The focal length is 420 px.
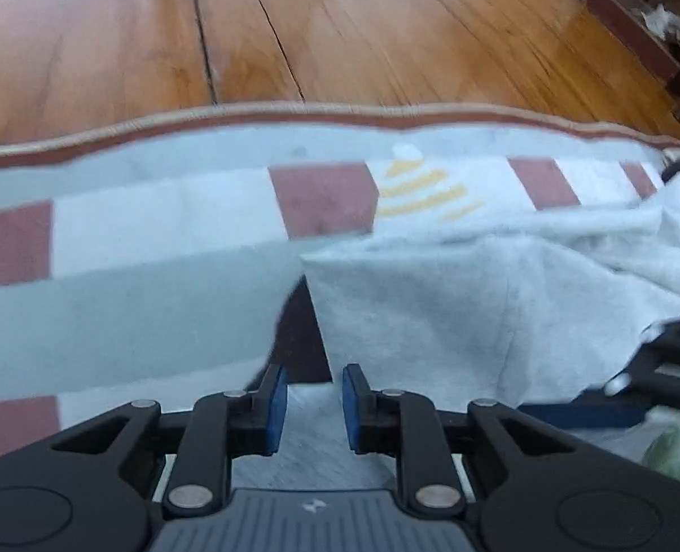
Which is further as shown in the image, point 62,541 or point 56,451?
point 56,451

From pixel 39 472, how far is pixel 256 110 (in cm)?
31.1

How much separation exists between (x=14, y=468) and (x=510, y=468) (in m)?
0.09

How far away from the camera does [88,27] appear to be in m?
0.34

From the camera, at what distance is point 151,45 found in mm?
341

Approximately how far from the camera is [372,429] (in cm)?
10.0

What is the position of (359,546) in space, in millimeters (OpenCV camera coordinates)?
(3, 38, 51)

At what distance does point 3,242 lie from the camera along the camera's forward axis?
20.3 cm

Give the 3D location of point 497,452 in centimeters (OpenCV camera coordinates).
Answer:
(3.2, 3.5, 7.5)

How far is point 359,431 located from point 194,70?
0.35 metres

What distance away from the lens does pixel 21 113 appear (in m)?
0.26

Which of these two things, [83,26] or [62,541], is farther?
[83,26]

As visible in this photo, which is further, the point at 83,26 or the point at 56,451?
the point at 83,26

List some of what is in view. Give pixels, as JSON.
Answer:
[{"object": "dark garment", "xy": [301, 335]}, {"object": "light grey sweatshirt", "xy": [504, 312]}, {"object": "striped rug", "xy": [80, 295]}, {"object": "wooden floor", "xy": [250, 13]}]

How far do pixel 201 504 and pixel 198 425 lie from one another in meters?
0.03

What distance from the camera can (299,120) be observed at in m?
0.32

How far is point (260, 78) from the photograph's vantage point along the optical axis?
13.65 inches

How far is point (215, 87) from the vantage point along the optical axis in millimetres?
325
